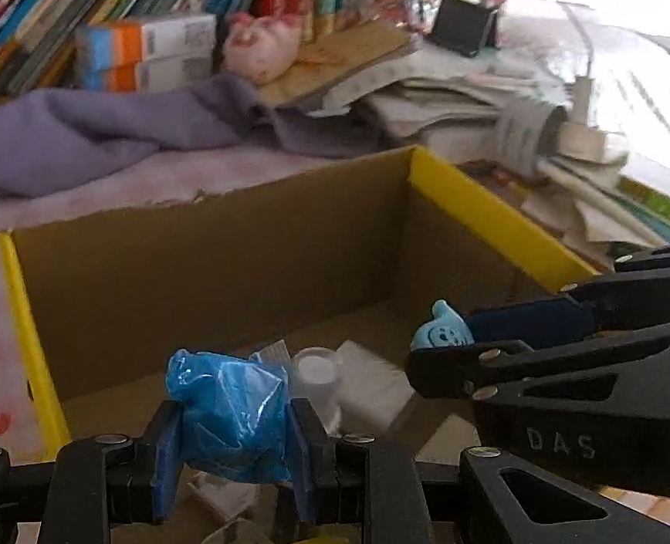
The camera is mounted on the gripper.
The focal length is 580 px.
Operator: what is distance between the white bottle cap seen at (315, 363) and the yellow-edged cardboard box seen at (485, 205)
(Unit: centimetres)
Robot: 16.1
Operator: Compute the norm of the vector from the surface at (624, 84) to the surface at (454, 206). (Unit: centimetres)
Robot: 102.5
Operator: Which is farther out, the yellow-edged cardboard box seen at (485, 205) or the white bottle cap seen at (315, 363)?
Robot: yellow-edged cardboard box
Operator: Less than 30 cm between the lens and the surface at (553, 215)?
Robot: No.
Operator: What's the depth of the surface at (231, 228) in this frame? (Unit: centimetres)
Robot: 29.3
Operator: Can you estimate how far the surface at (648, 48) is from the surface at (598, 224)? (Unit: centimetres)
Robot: 106.5
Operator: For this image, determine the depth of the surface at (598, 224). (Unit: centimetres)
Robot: 46.2
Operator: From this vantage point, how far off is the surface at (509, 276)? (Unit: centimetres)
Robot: 29.9
